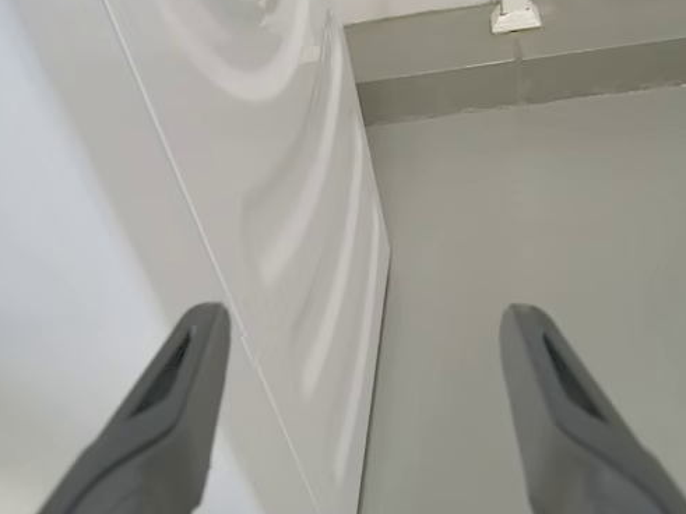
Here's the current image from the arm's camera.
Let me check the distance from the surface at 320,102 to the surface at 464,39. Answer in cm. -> 57.4 cm
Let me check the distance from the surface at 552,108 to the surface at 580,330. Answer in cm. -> 42.4 cm
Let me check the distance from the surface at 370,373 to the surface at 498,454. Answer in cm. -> 12.9 cm
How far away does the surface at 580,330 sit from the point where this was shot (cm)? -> 63.4 cm
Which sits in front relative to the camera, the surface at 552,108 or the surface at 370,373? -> the surface at 370,373
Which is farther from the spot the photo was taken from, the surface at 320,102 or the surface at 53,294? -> the surface at 320,102
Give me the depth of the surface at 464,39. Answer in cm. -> 101.2 cm
